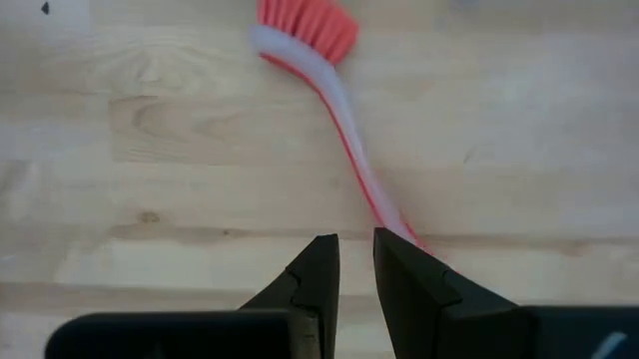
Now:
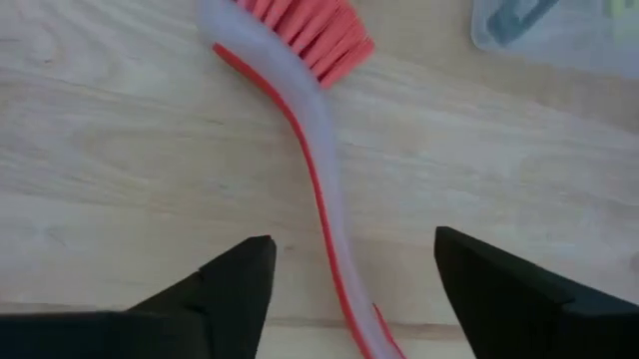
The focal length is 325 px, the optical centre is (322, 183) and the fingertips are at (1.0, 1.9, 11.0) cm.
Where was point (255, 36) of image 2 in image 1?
[282, 42]
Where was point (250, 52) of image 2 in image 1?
[281, 53]
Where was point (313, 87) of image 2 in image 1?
[323, 65]
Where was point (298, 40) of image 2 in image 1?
[307, 37]
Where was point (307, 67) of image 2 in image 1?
[317, 53]
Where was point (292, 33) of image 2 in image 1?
[301, 33]
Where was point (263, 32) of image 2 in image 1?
[286, 38]
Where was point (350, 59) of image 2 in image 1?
[344, 39]
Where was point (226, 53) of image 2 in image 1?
[268, 57]
